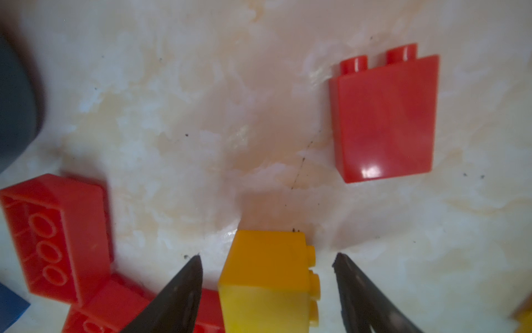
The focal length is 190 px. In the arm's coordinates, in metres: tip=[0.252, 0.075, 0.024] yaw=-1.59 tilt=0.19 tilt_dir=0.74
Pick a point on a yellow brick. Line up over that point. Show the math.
Yellow brick: at (268, 286)
Where the gripper would land: (266, 265)
Offset right in the picture: about 0.004 m
Offset up in the picture: about 0.009 m (measured parallel to the ground, though from here the point appears below the landing spot)
Picture right, in the arm's axes = (cos(yaw), sin(yaw)) = (cos(-1.59), sin(-1.59)) = (-0.019, -1.000)
Picture up, in the arm's axes = (-sin(yaw), cos(yaw)) = (1.000, -0.019)
Move = offset right * picture right + offset up * picture up = 0.004 * (-0.019, -1.000) + 0.009 * (1.000, -0.019) = (0.009, -0.004) m
New position = tip + move = (0.252, 0.075) + (0.009, -0.004) = (0.261, 0.071) m
Distance to move = sqrt(0.009^2 + (-0.004)^2) = 0.010 m
Already lined up (within 0.02 m)? 0.010 < 0.02, so yes
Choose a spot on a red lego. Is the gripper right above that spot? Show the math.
Red lego: at (383, 100)
Where the gripper would land: (266, 265)
Offset right in the picture: about 0.042 m
Offset up in the picture: about 0.076 m
Picture right, in the arm's axes = (cos(yaw), sin(yaw)) = (cos(-1.59), sin(-1.59)) = (-0.019, -1.000)
Picture up, in the arm's axes = (-sin(yaw), cos(yaw)) = (1.000, -0.019)
Move = offset right * picture right + offset up * picture up = 0.042 * (-0.019, -1.000) + 0.076 * (1.000, -0.019) = (0.075, -0.043) m
New position = tip + move = (0.252, 0.075) + (0.075, -0.043) = (0.327, 0.032) m
Distance to move = sqrt(0.075^2 + (-0.043)^2) = 0.086 m
Lined up (within 0.02 m)? 0.086 >= 0.02, so no
